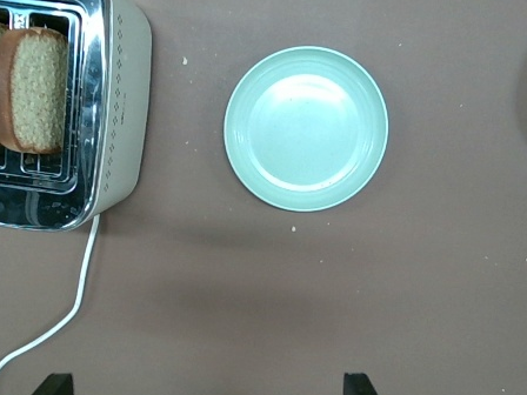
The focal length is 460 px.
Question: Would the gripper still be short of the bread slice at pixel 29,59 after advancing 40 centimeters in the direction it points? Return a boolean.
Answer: false

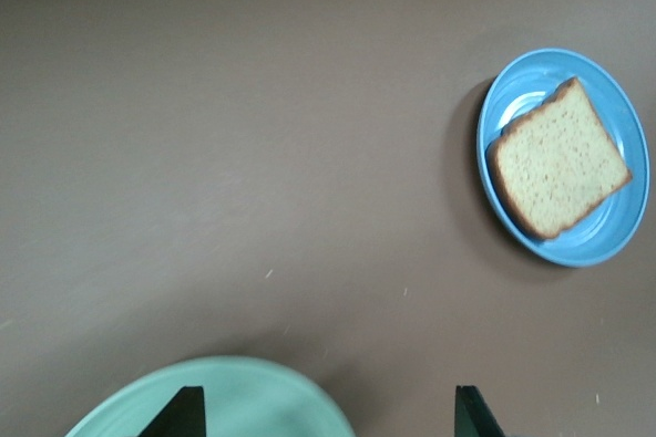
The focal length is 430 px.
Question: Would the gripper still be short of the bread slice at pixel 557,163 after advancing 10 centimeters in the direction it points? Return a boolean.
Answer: true

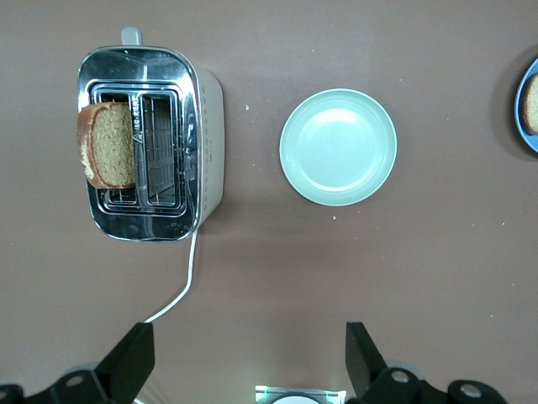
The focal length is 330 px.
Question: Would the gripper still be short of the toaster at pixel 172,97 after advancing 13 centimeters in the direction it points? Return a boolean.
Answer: true

